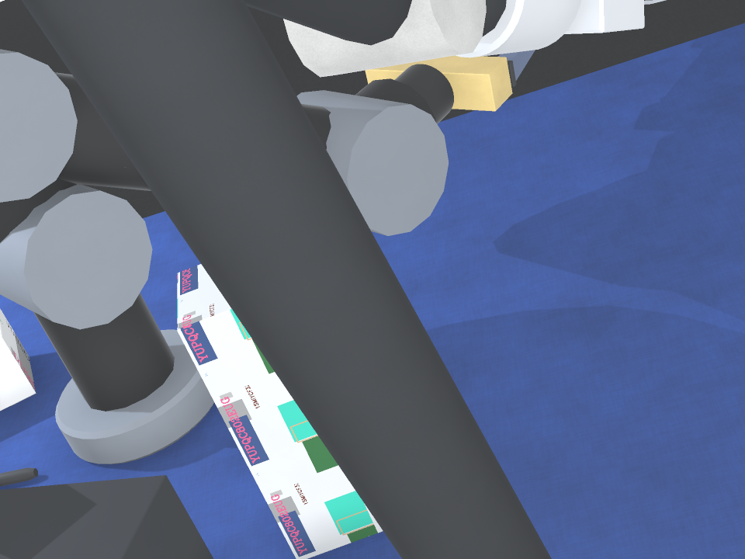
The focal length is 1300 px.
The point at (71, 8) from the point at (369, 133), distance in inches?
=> 25.9
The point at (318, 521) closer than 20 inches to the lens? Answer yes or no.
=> No
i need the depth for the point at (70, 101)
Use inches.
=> 36.6
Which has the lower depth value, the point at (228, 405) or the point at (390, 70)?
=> point at (228, 405)
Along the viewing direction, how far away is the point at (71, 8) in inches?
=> 13.7
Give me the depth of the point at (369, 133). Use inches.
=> 39.3
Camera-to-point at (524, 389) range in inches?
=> 37.1
